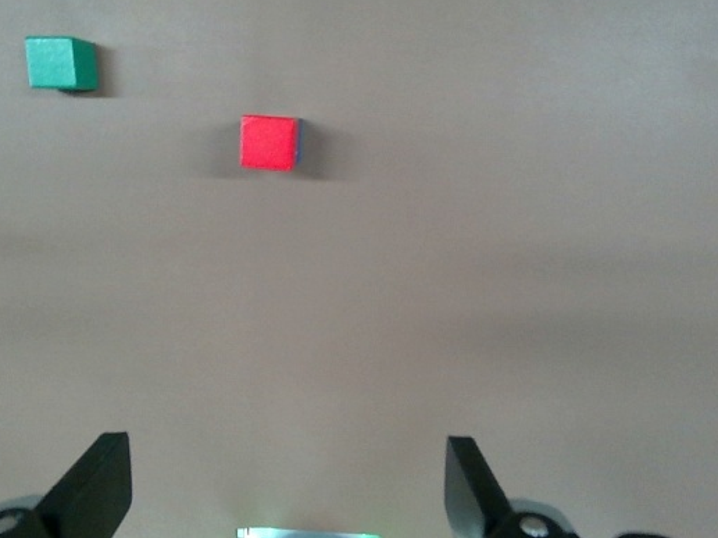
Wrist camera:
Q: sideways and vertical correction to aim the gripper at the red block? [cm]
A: Left 4.5 centimeters, then up 12.8 centimeters
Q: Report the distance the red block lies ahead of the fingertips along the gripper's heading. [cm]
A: 38.0 centimeters
